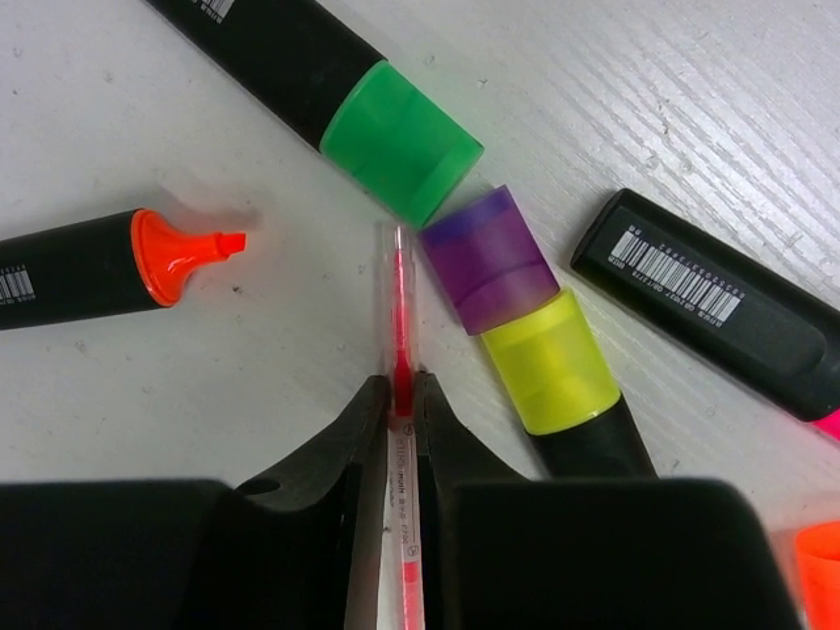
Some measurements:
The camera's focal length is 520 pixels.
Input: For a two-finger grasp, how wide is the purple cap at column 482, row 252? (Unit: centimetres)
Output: 2.5cm.
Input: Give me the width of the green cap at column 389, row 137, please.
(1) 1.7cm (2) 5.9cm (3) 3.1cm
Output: (3)
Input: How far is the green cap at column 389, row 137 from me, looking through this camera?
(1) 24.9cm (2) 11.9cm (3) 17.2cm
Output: (2)
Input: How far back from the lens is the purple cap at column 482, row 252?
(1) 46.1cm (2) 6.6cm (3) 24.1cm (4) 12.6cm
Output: (4)
